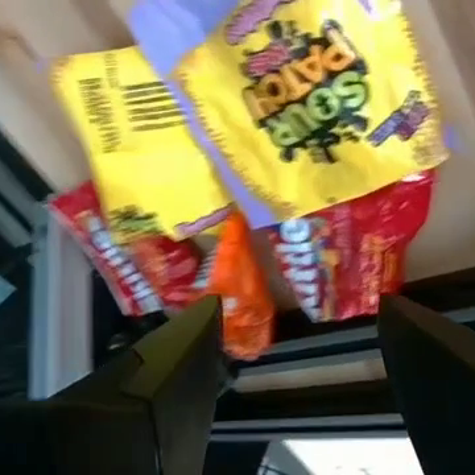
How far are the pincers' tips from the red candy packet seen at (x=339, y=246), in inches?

1.9 in.

